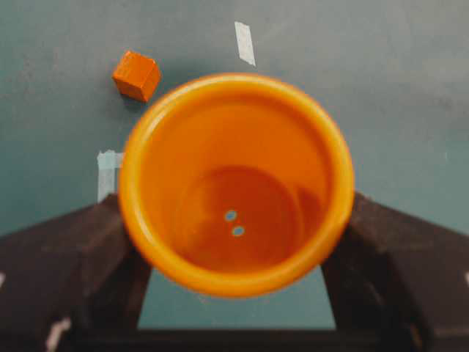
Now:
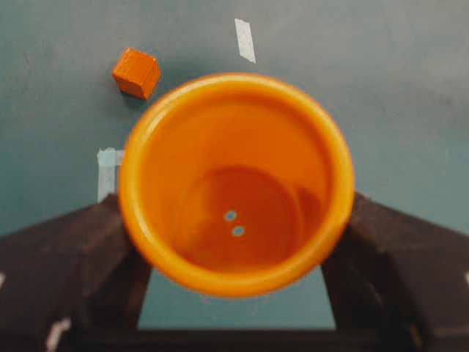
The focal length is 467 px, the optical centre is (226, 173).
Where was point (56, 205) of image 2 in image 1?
[56, 207]
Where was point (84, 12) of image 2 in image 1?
[84, 14]
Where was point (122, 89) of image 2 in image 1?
[122, 92]
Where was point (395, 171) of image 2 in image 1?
[394, 173]
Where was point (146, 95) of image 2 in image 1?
[146, 98]
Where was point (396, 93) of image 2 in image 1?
[395, 95]
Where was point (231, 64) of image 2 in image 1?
[231, 66]
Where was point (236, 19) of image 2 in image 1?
[236, 22]
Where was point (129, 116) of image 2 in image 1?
[129, 119]
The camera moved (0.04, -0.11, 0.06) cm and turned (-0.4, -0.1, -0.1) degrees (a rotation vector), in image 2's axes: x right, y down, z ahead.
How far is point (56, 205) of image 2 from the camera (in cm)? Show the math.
Same point in image 1: (56, 207)
Lens distortion: small
With the camera's turn undone = (56, 207) rotated by (0.4, 0.1, 0.1) degrees = (57, 203)
Shift in y = 203 - 205 = -2 px, too small to triangulate
Depth by eye ~ 33.9 cm
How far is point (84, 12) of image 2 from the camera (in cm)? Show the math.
Same point in image 1: (84, 14)
Lens distortion: small
With the camera's turn undone = (84, 14) rotated by (0.4, 0.1, 0.1) degrees = (85, 10)
Shift in y = 10 - 12 = -2 px, too small to triangulate
Depth by eye ~ 38.9 cm
